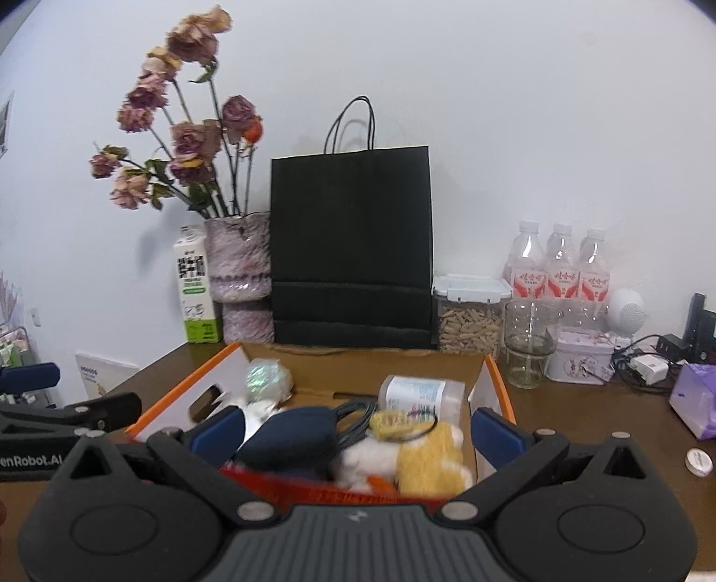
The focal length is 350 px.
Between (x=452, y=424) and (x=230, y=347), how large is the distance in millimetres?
296

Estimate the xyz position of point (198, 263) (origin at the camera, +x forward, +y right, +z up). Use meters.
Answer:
(0.615, -0.306, 0.058)

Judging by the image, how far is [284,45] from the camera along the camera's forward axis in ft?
1.849

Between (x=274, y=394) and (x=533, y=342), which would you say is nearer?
(x=274, y=394)

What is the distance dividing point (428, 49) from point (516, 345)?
52.7 cm

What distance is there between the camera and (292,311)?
561mm

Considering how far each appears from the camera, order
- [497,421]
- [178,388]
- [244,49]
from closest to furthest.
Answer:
[497,421]
[178,388]
[244,49]

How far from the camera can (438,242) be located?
589mm

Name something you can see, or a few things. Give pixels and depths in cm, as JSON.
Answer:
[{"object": "orange box", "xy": [493, 377], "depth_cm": 34.0}, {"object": "white bottle", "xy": [421, 394], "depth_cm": 32.7}]

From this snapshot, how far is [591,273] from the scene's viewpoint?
48.2 cm

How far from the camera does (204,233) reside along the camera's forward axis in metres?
0.620

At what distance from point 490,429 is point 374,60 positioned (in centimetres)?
63.7

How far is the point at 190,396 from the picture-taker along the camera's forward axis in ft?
1.098

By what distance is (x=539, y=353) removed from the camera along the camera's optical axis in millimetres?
441

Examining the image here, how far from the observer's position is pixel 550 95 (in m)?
0.470

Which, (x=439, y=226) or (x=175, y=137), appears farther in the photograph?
(x=439, y=226)

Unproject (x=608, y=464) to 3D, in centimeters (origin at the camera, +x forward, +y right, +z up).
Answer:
(6.1, 6.2, -4.1)

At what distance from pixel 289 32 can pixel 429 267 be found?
21.96 inches
